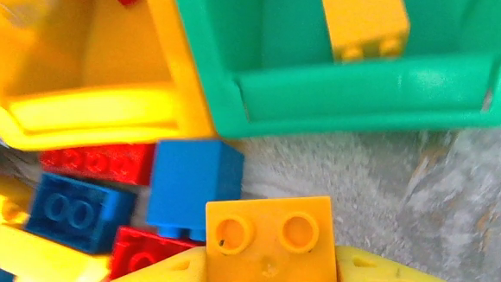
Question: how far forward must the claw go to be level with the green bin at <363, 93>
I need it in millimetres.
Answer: 52mm.

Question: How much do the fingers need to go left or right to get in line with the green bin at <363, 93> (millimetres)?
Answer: From here, 35mm to the right.

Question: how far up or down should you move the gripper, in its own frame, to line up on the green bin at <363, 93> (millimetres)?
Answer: Go 32mm up.

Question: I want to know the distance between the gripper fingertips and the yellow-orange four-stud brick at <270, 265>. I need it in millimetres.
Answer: I estimate 13mm.

